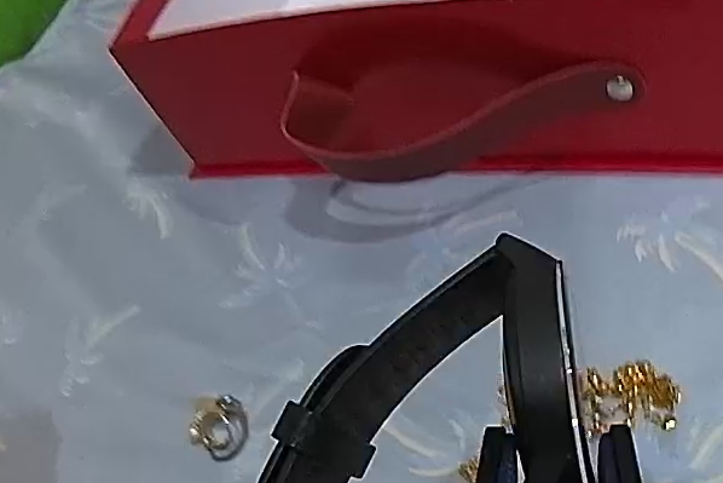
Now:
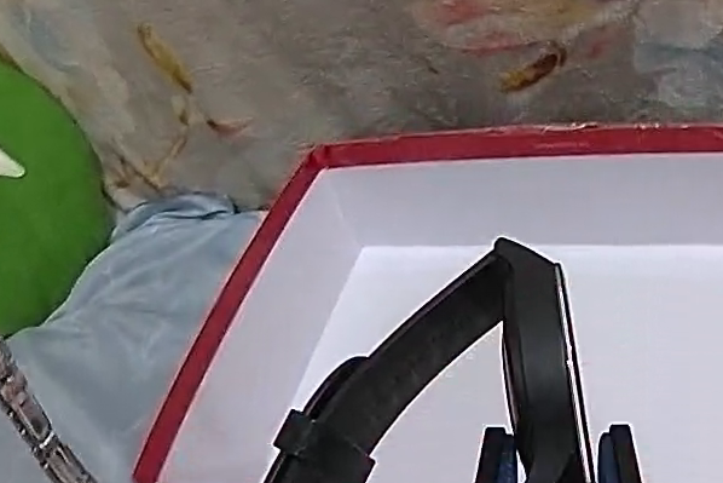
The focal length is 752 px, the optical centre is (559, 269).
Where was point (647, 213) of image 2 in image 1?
out of view
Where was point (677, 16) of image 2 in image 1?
out of view
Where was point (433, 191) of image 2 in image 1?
out of view
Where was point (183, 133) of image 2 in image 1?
out of view
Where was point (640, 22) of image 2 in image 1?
out of view
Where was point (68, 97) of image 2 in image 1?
out of view
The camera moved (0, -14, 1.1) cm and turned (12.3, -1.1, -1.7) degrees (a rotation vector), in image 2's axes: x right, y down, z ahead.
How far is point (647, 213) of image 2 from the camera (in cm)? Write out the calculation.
Same point in image 1: out of view, so can't triangulate
Depth by eye ~ 44.7 cm
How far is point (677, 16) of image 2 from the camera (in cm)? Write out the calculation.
Same point in image 1: out of view, so can't triangulate
Depth by eye ~ 45.4 cm
